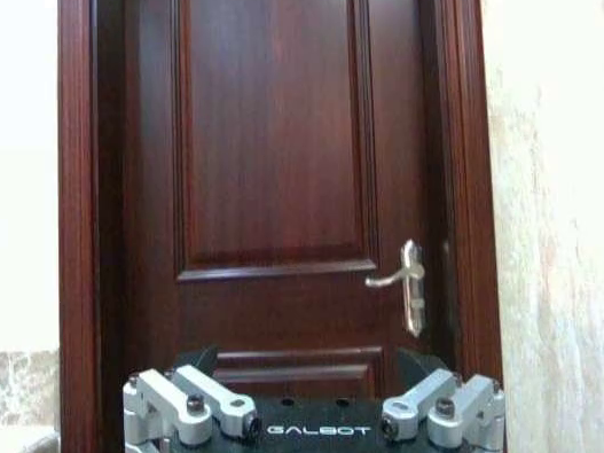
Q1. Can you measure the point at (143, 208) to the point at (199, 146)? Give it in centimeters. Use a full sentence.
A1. The segment joining the point at (143, 208) and the point at (199, 146) has a length of 16.8 centimeters.

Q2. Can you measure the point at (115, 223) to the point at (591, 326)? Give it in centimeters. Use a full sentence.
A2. The segment joining the point at (115, 223) and the point at (591, 326) has a length of 94.5 centimeters.

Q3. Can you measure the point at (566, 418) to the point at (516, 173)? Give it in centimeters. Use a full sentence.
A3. The segment joining the point at (566, 418) and the point at (516, 173) has a length of 33.6 centimeters.

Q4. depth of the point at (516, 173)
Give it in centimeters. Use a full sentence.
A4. From the lens, the point at (516, 173) is about 70.3 centimeters away.

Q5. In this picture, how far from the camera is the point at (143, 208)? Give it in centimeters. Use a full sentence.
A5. Looking through the camera, the point at (143, 208) is about 84.2 centimeters away.

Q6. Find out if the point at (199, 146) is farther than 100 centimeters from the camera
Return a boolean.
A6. false

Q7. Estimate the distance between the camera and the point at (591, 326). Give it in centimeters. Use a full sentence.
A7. The depth of the point at (591, 326) is 67.8 centimeters.

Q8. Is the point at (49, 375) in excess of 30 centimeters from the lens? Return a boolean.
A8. true

